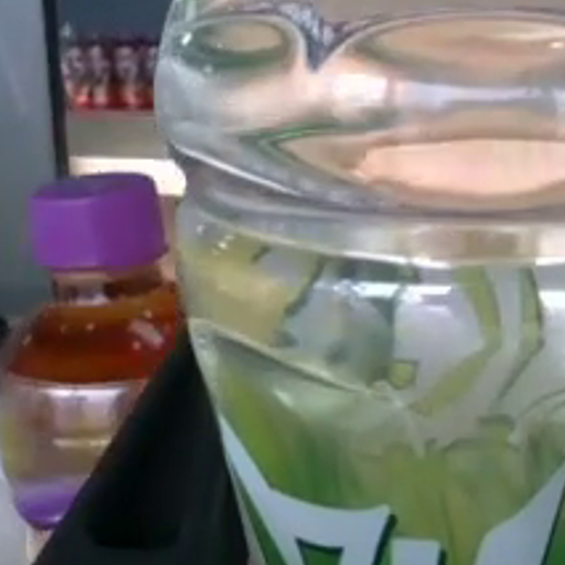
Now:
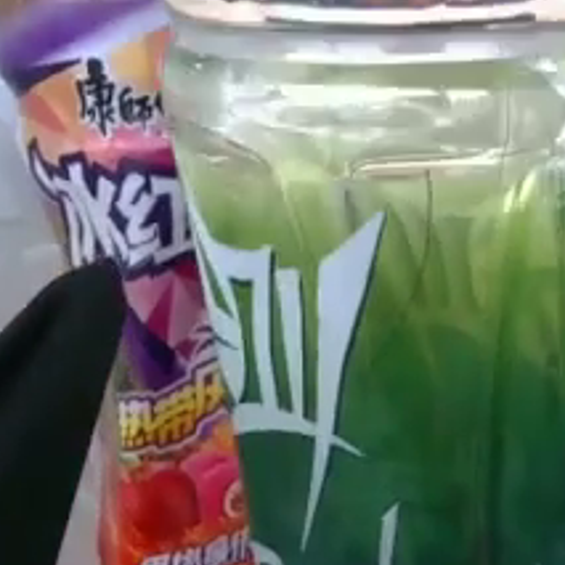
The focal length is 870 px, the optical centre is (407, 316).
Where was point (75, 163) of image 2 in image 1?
out of view
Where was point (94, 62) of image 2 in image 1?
hidden
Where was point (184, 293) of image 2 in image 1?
out of view
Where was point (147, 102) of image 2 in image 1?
hidden
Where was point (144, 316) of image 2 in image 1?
out of view
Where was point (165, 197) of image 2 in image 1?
out of view
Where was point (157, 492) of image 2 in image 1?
out of view
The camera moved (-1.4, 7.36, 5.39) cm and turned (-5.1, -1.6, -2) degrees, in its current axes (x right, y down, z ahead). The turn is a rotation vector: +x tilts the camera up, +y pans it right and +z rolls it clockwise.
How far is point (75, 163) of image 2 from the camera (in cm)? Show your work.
In image 1: out of view, so can't triangulate
Depth by eye ≈ 16.3 cm
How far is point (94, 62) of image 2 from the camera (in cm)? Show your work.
In image 1: hidden, so can't triangulate
Depth by eye ≈ 15.3 cm
